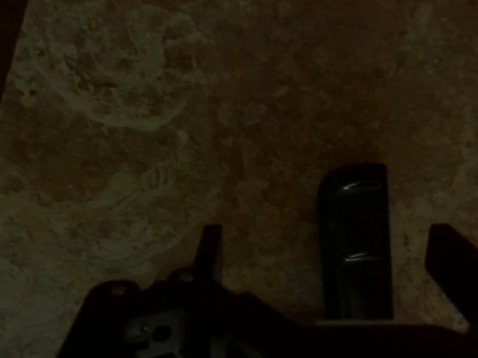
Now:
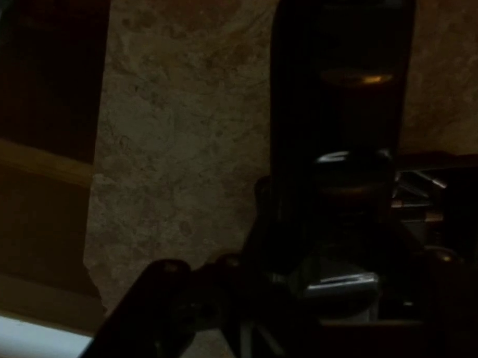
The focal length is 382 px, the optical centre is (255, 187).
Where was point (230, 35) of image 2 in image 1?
[96, 211]
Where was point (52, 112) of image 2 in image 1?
hidden
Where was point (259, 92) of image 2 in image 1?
[121, 267]
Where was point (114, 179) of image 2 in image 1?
out of view
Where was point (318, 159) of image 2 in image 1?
moved
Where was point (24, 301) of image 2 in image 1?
out of view
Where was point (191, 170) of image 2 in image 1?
[45, 336]
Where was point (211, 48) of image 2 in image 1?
[76, 219]
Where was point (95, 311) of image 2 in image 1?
out of view
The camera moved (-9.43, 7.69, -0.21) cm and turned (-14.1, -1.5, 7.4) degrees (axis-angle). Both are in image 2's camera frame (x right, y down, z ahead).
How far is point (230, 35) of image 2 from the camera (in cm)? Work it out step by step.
Same point in image 1: (96, 211)
Lens distortion: small
Corrected for the turn = (96, 211) rotated by (14.1, 1.5, -7.4) degrees = (105, 137)
Disparity in x = 105 - 230 = -125 px
Pixels from centre = 105 - 255 = -150 px
Depth = (focal length * move right - pixels from centre * move ahead) / disparity = (382 * (-9.43) - (-150) * (-0.21)) / (-125) = (-3602.26 - 31.5) / (-125) = -3633.76 / (-125) = 29.1 cm
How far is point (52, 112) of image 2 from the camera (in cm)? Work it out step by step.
Same point in image 1: hidden, so can't triangulate
Estimated depth ≈ 91.1 cm
